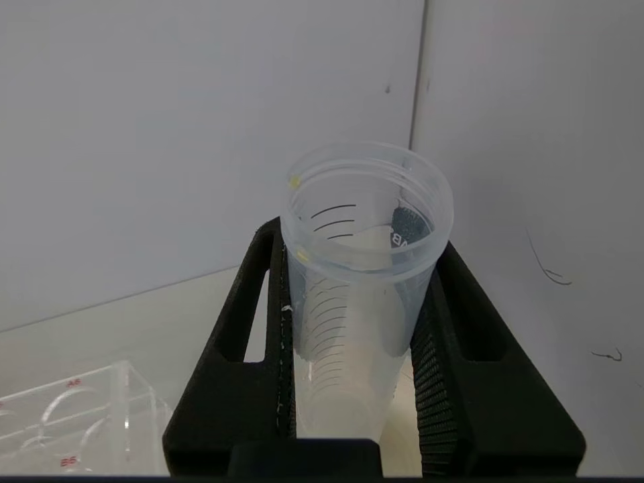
Query: Next: point [596, 117] or point [454, 180], which is closer to the camera?
(A) point [596, 117]
(B) point [454, 180]
Result: (A) point [596, 117]
Query: Give the depth of point [446, 366] relative to the camera.
(A) 11.0 centimeters
(B) 2.1 centimeters
(C) 6.3 centimeters
(D) 3.6 centimeters
Result: (A) 11.0 centimeters
Query: I'd like to know the distance between point [99, 181] and point [88, 321].
(A) 12.2 centimeters
(B) 57.0 centimeters
(C) 26.3 centimeters
Result: (A) 12.2 centimeters
Query: Given 20 centimeters, is point [487, 418] nearer the camera than that?
(A) No
(B) Yes
Result: (B) Yes
Query: Give me the depth of point [99, 181].
(A) 24.5 centimeters
(B) 14.6 centimeters
(C) 8.6 centimeters
Result: (A) 24.5 centimeters
Query: Which one is less deep in the scene, point [88, 321] or point [533, 349]?
(A) point [533, 349]
(B) point [88, 321]
Result: (A) point [533, 349]
